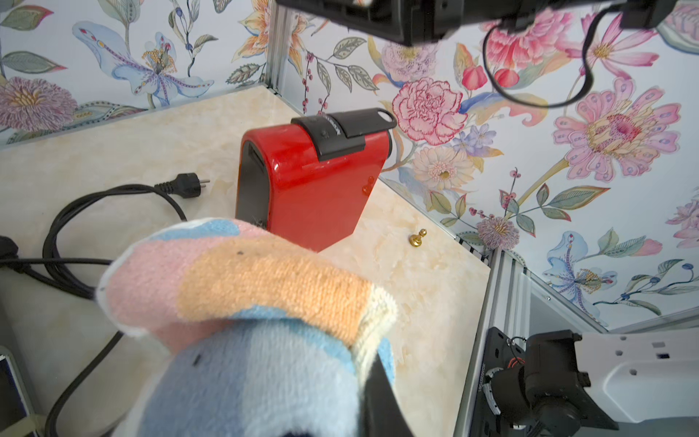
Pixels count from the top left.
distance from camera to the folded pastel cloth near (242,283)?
~2.9 inches
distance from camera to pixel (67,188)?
~13.4 inches
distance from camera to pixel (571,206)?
~18.8 inches
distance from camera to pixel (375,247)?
~18.4 inches
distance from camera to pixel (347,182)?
~12.6 inches
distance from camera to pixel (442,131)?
~21.2 inches
